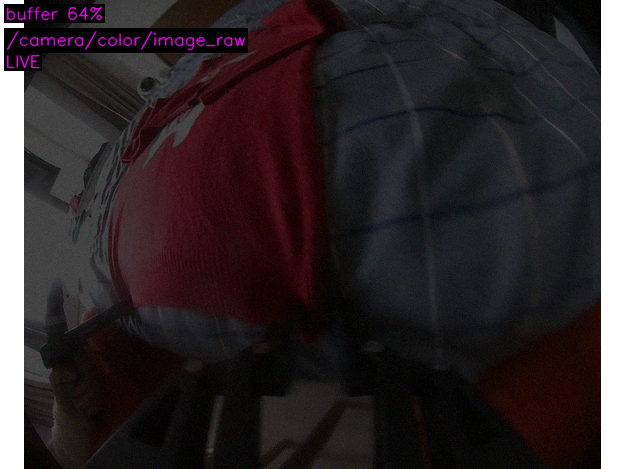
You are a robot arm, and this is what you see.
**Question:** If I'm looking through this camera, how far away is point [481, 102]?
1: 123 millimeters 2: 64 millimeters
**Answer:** 2

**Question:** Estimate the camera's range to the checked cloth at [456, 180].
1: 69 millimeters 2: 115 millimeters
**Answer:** 1

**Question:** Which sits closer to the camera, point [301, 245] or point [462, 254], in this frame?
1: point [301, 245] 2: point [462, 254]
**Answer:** 2

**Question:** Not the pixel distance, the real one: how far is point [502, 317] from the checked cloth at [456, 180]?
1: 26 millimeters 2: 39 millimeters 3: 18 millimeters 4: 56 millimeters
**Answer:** 4

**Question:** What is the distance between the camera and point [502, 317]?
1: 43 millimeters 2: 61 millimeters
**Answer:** 2

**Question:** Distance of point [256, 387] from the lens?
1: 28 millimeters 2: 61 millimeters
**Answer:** 2

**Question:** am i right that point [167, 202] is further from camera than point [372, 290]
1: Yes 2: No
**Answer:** 1

